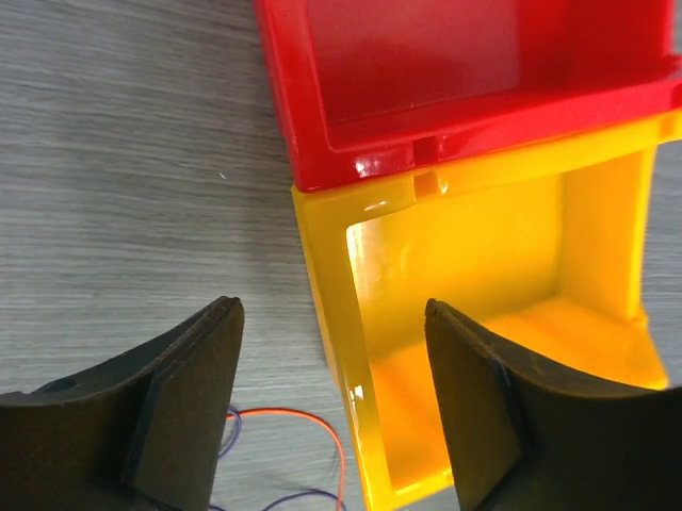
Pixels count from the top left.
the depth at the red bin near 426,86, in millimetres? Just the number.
185

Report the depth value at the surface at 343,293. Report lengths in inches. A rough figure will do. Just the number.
5

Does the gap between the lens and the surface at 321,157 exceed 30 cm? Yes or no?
No.

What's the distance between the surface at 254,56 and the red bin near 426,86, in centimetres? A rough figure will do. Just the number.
8

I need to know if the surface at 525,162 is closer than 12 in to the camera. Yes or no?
Yes.

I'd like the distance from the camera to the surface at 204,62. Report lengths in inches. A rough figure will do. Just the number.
6

